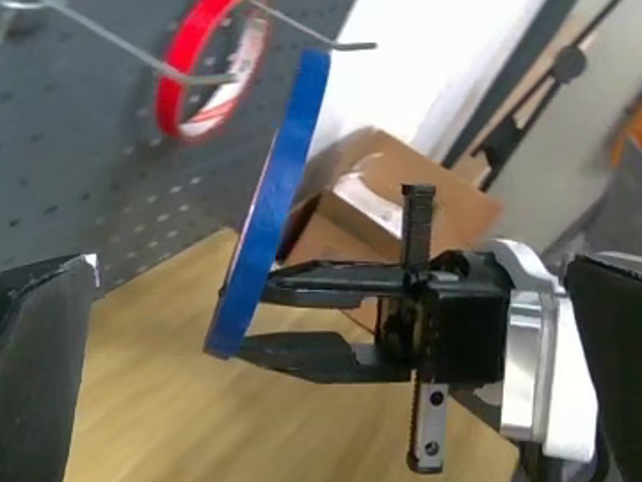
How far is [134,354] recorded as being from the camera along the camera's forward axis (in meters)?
0.426

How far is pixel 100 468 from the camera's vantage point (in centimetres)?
36.0

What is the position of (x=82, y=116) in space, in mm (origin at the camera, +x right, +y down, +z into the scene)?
(-109, -57, 314)

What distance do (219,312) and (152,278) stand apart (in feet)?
0.836

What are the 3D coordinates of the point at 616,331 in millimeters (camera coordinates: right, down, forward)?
(39, 12, 96)

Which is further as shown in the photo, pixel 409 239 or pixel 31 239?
pixel 31 239

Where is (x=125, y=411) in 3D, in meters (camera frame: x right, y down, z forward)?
(-0.110, 0.097, 0.394)

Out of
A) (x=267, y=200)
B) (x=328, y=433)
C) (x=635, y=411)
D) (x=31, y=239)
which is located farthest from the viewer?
(x=328, y=433)

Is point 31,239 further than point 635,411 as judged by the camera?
Yes

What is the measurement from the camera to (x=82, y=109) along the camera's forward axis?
1.017 feet

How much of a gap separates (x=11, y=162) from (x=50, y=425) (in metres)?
0.233

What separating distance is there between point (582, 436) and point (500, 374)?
49 millimetres

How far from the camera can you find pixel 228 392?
1.458ft

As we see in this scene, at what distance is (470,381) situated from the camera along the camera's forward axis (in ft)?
0.877

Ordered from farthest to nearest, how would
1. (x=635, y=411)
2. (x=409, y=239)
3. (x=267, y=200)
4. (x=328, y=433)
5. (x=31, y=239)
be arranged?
(x=328, y=433)
(x=31, y=239)
(x=409, y=239)
(x=267, y=200)
(x=635, y=411)

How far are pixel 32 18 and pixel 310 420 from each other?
0.309 m

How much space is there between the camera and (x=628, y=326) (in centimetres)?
9.2

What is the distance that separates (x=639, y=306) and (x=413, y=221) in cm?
20.0

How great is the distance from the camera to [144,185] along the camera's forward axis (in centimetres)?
41.4

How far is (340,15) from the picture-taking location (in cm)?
51.9

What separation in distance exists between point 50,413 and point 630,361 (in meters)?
0.072

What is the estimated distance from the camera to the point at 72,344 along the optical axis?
93 mm

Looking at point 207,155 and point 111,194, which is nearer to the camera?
point 111,194
